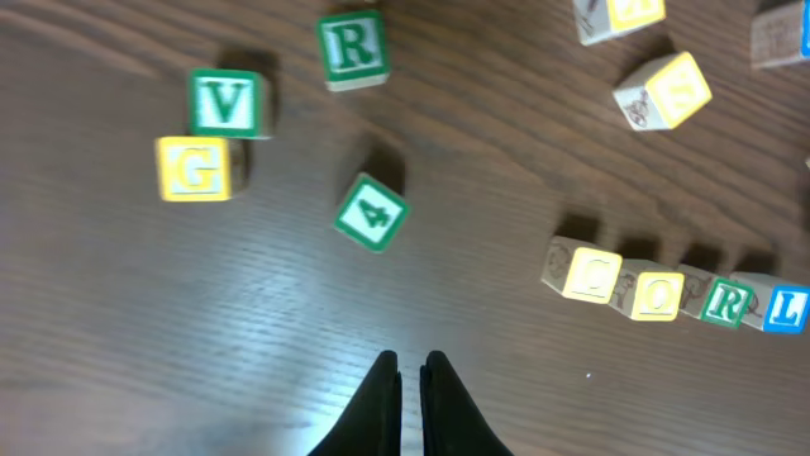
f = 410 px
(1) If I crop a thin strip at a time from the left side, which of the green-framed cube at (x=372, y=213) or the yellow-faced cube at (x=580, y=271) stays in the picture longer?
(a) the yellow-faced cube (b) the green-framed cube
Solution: a
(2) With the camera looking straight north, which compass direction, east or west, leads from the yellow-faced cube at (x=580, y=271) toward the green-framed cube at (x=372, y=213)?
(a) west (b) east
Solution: a
